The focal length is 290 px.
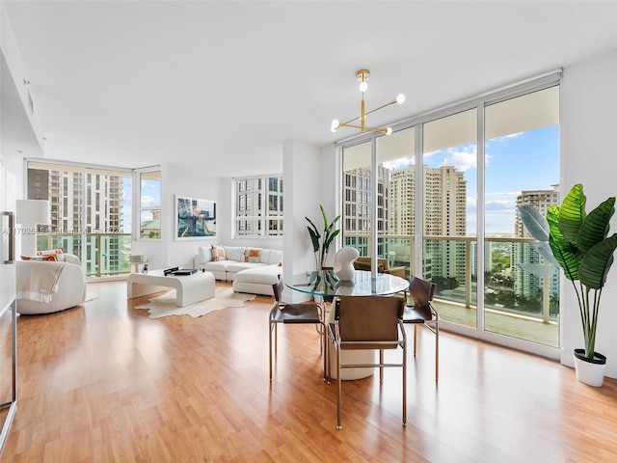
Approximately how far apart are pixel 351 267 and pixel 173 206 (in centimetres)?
547

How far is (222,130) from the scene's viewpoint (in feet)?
13.9

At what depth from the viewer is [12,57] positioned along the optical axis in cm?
201

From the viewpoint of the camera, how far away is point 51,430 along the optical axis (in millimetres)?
1709

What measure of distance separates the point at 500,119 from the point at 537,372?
245 centimetres

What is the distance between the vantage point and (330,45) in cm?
226

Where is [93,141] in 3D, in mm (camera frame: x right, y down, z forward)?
(-3515, -1477, 4730)

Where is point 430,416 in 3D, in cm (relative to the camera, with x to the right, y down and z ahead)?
(77, 117, 183)

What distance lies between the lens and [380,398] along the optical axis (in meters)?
2.03

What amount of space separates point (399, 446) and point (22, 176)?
7.54 meters

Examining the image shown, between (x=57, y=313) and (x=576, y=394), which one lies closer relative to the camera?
(x=576, y=394)

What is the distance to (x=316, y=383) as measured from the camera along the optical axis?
222 centimetres

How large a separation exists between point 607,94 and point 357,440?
3.24 meters

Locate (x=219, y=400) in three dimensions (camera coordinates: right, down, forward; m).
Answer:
(-0.61, 1.17, 1.99)

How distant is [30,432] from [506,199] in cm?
420

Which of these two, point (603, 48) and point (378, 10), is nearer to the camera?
point (378, 10)

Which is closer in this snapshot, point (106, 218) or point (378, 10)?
point (378, 10)

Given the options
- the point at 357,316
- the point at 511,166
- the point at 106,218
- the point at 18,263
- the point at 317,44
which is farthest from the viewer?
the point at 106,218

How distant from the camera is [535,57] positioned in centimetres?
242

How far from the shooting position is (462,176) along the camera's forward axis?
333 cm

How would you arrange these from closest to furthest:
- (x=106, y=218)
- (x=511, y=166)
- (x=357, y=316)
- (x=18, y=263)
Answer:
1. (x=357, y=316)
2. (x=511, y=166)
3. (x=18, y=263)
4. (x=106, y=218)

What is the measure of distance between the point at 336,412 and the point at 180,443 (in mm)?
925

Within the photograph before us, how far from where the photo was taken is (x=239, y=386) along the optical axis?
218 cm
